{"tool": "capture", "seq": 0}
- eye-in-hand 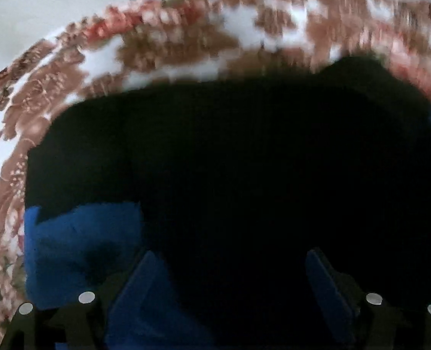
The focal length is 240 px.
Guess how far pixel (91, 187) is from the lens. 0.165 meters
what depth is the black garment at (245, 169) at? 0.172 meters
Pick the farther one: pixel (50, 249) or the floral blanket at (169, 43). the floral blanket at (169, 43)
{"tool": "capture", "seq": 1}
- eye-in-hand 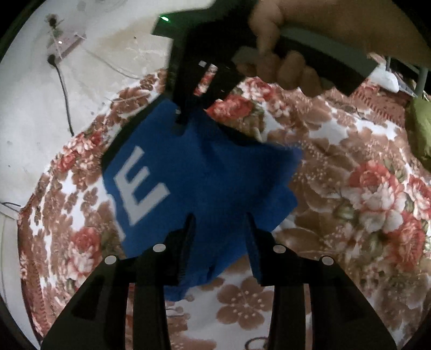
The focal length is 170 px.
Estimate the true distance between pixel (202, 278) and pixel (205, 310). 0.056 meters
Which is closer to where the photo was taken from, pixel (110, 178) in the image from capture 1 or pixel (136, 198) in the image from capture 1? pixel (136, 198) in the image from capture 1
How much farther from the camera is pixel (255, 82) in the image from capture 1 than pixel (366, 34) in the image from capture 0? 0.115 meters
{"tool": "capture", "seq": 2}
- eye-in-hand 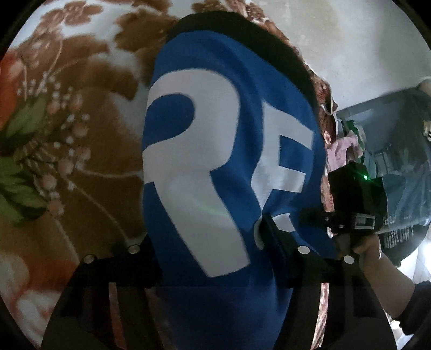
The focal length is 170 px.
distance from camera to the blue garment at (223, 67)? 0.091 meters
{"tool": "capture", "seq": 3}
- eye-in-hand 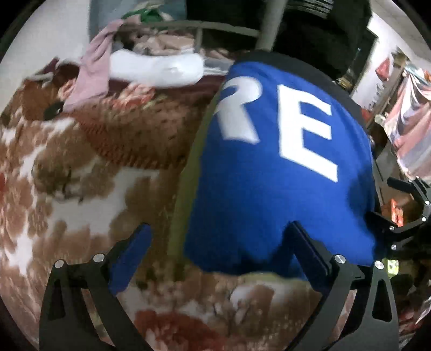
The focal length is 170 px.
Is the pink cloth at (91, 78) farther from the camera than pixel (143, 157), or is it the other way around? the pink cloth at (91, 78)
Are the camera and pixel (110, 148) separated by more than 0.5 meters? no
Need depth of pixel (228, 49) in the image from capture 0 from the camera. 0.346 meters
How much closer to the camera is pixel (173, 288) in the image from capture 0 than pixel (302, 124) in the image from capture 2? 0.022 meters
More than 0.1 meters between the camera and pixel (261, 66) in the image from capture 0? yes
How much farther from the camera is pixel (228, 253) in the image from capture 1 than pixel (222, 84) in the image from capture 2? 0.126 meters
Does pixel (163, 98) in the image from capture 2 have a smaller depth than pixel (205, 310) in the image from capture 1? yes
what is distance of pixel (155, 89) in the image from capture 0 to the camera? 0.210 meters
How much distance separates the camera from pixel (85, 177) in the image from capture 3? 0.190 meters
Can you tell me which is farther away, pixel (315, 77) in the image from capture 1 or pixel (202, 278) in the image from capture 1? pixel (202, 278) in the image from capture 1
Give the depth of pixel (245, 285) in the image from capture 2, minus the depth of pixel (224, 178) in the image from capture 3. -0.039 meters
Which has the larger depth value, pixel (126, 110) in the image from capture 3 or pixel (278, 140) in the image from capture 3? pixel (126, 110) in the image from capture 3
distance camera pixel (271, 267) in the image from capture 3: 0.094 meters
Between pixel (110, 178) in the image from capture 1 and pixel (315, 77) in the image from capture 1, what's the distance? 0.318 meters
